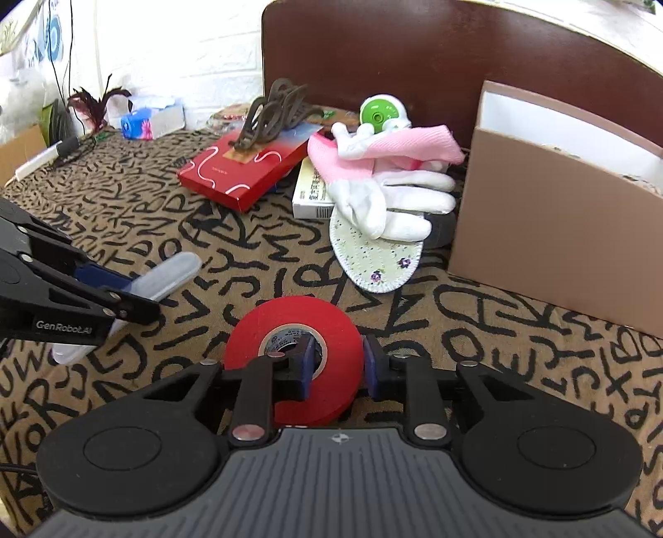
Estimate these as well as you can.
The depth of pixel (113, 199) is 33.6cm.
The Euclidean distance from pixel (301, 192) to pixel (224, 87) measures 42.3cm.
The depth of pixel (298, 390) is 9.2cm.
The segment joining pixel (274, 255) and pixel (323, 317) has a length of 10.7cm.
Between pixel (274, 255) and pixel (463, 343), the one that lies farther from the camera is pixel (274, 255).
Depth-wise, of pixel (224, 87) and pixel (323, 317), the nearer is pixel (323, 317).
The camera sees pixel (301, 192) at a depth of 28.1cm.
